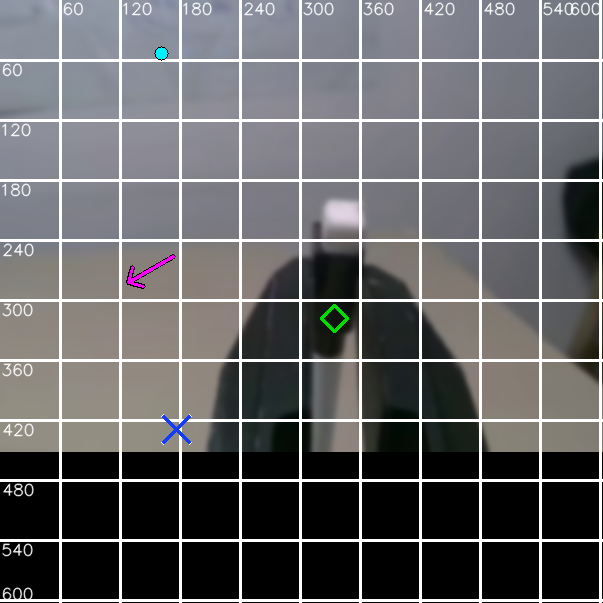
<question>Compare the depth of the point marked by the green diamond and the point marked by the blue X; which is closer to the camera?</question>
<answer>The point marked by the green diamond, it seems.</answer>
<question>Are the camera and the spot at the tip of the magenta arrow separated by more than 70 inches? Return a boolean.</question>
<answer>False</answer>
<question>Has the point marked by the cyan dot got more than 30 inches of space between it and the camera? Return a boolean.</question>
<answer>True</answer>
